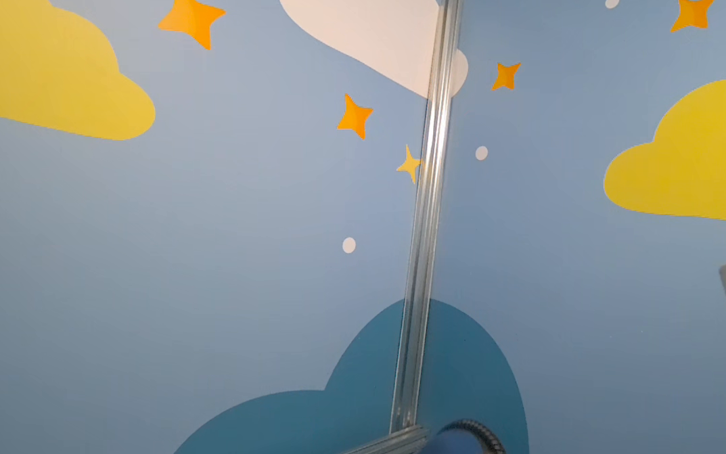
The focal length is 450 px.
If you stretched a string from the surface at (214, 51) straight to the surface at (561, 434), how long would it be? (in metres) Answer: 0.627
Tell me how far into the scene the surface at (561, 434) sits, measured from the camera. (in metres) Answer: 0.588
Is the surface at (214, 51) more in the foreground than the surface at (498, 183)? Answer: yes
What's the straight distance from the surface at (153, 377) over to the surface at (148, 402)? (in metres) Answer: 0.025
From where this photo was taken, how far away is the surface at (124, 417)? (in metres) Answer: 0.572
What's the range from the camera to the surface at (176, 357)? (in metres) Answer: 0.589
